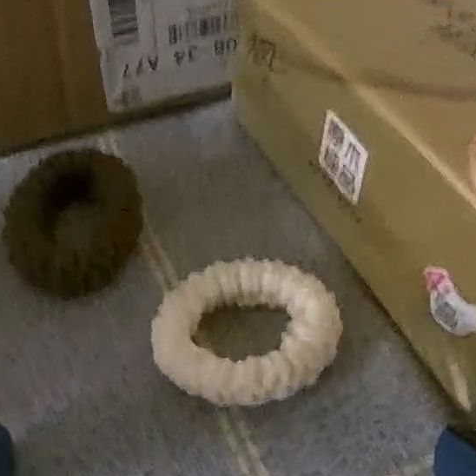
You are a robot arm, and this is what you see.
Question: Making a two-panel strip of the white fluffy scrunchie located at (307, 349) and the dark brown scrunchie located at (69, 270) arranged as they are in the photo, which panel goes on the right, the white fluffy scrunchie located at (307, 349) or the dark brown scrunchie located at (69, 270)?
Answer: The white fluffy scrunchie

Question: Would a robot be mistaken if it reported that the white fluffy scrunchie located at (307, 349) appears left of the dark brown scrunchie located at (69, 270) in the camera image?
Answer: Yes

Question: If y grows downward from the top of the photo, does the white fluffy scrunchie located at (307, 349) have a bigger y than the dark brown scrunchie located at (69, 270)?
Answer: Yes

